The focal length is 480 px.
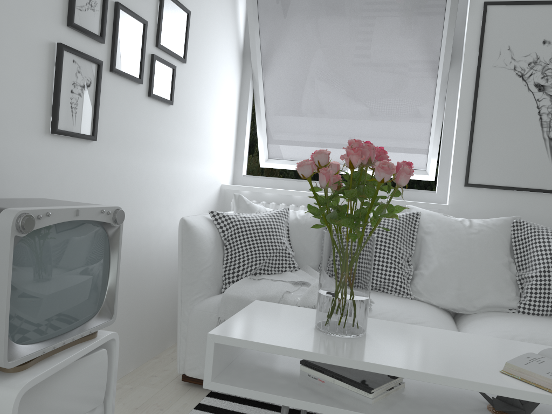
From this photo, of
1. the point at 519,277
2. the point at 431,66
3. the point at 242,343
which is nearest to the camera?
the point at 242,343

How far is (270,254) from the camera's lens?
2.41 metres

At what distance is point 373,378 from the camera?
4.56 ft

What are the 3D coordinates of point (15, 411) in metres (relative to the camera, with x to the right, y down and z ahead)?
(-0.55, 0.43, 1.01)

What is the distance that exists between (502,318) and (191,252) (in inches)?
55.8

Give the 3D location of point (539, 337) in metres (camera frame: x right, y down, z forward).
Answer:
(1.04, 0.51, 1.88)

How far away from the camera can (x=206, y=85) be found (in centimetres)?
278

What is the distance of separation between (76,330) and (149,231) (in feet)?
3.52

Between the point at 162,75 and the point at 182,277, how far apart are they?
3.14ft

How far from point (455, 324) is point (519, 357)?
106 cm

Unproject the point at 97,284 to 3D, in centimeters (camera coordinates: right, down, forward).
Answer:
(-50, 22, 134)

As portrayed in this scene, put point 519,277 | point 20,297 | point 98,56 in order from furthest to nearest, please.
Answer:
point 519,277, point 98,56, point 20,297

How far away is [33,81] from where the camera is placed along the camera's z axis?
5.03 feet

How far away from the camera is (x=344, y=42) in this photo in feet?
10.1

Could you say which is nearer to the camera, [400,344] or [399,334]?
[400,344]

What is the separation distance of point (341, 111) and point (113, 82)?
1790 mm

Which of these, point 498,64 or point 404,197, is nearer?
point 498,64

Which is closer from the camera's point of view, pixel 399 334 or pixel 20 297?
pixel 20 297

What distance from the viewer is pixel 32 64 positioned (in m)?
1.52

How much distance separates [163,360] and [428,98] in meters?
2.27

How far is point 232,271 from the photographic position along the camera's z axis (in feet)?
7.70

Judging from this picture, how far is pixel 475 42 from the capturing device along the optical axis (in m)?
2.79

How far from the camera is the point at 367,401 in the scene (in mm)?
1313
